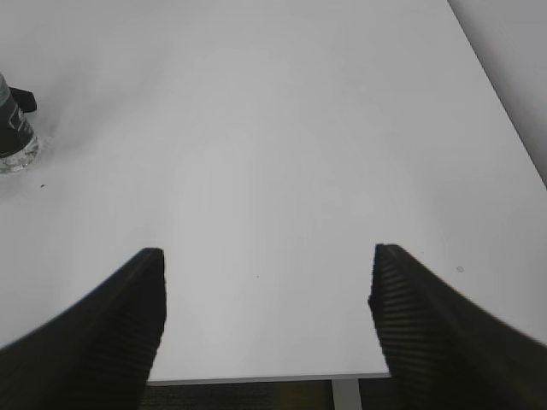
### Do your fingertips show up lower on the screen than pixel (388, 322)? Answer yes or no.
No.

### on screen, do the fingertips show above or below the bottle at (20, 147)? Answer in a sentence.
The fingertips appear below the bottle at (20, 147) in the photo.

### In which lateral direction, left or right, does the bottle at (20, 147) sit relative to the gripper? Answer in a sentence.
Relative to the gripper, the bottle at (20, 147) is on the left.

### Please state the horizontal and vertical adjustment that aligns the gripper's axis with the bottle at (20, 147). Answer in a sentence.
The in-plane displacement from the gripper axis to the bottle at (20, 147) amounts to 0.245m left and 0.063m down.

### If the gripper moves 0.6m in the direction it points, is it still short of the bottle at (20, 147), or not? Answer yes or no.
No.

